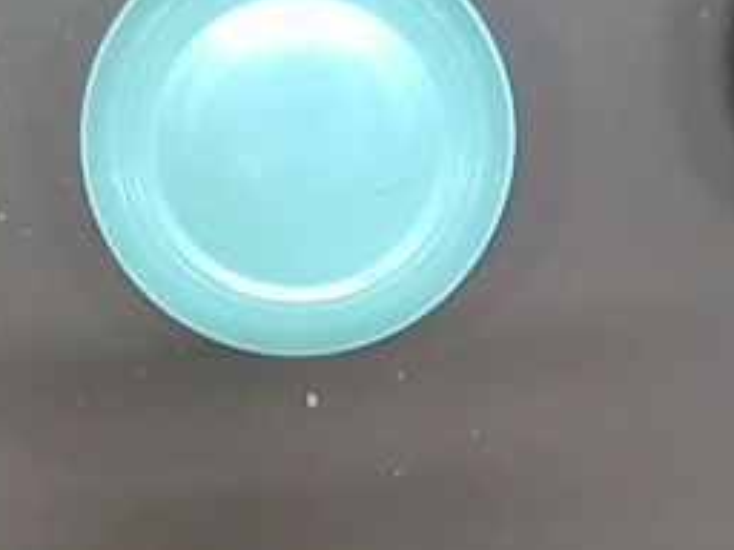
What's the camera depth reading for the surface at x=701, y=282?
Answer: 22.0 in
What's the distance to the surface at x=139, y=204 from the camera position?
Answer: 20.6 in
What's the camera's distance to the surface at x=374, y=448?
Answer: 22.2 in
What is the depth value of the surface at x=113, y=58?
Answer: 19.8 in
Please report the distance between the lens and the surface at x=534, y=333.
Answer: 22.0 in
